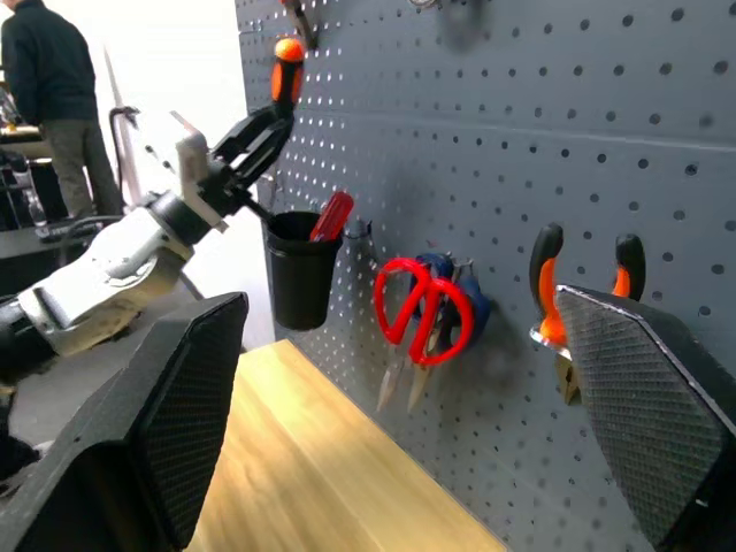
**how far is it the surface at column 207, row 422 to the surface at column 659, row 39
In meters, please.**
0.289 meters

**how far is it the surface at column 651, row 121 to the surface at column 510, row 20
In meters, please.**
0.119 meters

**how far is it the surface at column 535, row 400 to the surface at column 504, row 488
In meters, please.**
0.131 meters

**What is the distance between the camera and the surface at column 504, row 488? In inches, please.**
17.7 inches

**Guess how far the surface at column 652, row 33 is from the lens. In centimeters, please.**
24.1 centimeters

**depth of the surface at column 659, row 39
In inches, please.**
9.4 inches

